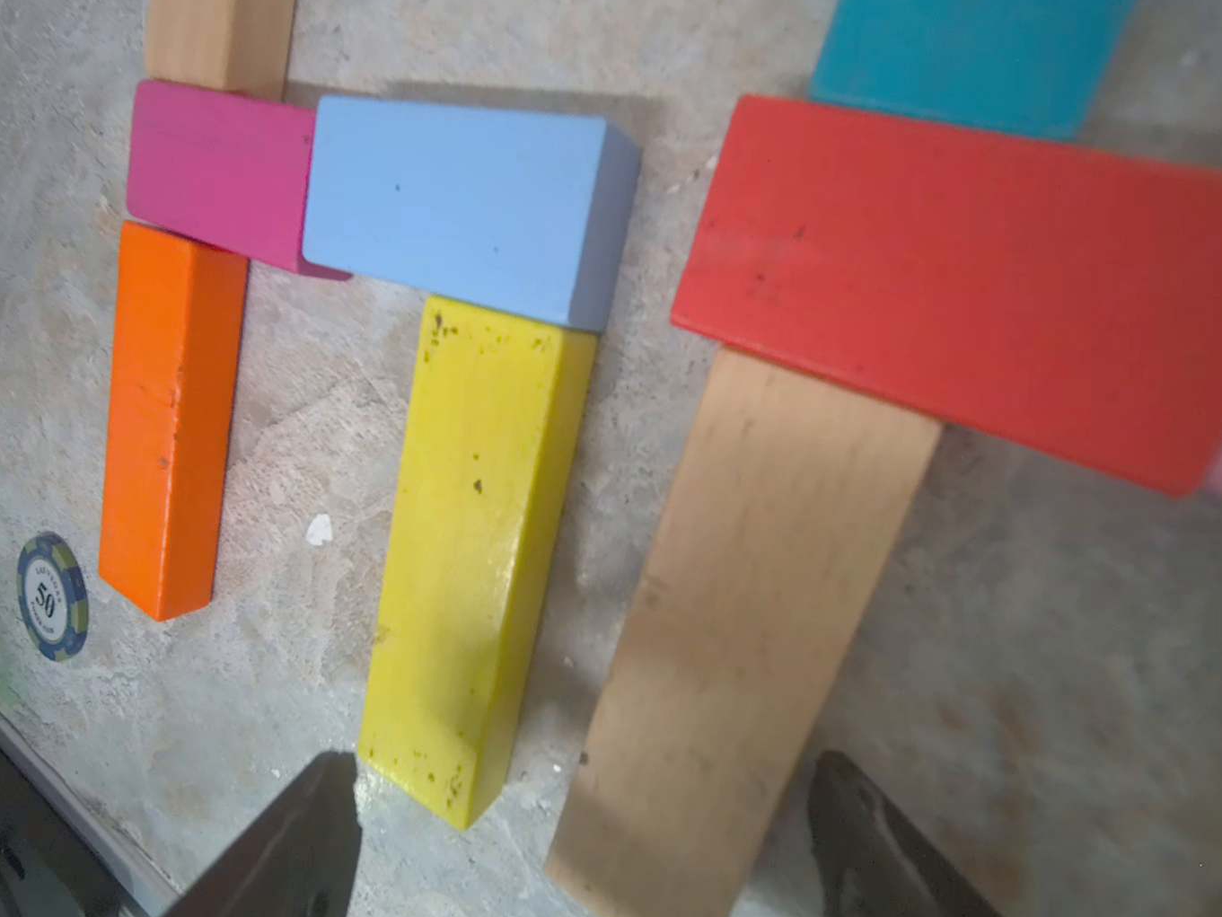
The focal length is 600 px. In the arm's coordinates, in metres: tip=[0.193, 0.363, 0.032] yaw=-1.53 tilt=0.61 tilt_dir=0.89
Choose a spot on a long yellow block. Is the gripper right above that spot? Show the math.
Long yellow block: pixel (479, 552)
Where the gripper would land: (594, 759)
Error right in the image ≈ -0.022 m
Error up in the image ≈ 0.030 m
Image right, in the arm's axes = (cos(yaw), sin(yaw)) = (cos(-1.53), sin(-1.53)) = (0.041, -0.999)
Image up, in the arm's axes = (-sin(yaw), cos(yaw)) = (0.999, 0.041)
Move = error right * image right + error up * image up = -0.022 * (0.041, -0.999) + 0.030 * (0.999, 0.041) = (0.029, 0.023) m
Target = tip + move = (0.193, 0.363) + (0.029, 0.023) = (0.222, 0.386) m
Length of the move = sqrt(0.029^2 + 0.023^2) = 0.037 m
Lined up (within 0.02 m)? 0.037 >= 0.02, so no
